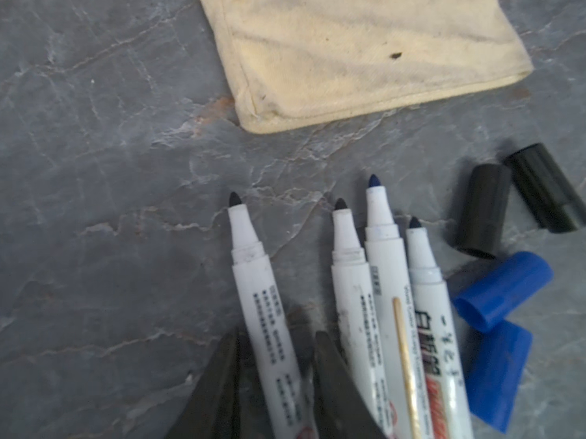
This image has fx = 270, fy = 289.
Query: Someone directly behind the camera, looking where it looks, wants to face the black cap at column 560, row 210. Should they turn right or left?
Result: Right
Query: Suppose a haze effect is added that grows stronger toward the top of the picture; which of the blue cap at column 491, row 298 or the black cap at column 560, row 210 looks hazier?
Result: The black cap
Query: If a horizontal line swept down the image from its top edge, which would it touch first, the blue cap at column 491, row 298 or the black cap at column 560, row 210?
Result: The black cap
